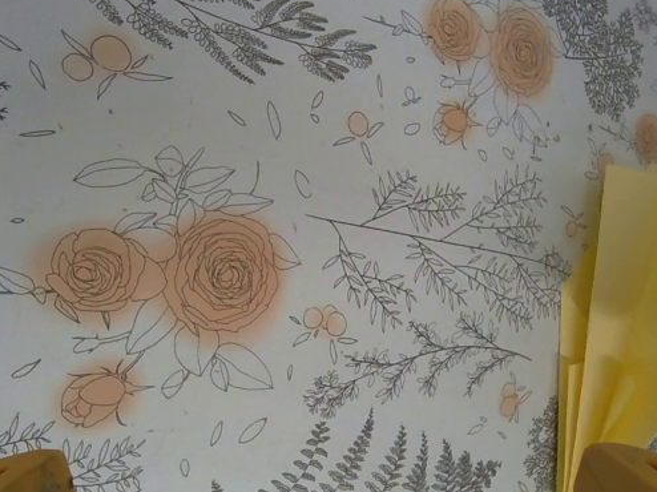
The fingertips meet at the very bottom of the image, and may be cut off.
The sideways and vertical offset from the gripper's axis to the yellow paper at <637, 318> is 6.6 inches right and 2.5 inches down.
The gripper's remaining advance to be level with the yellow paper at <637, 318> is 6.7 inches.
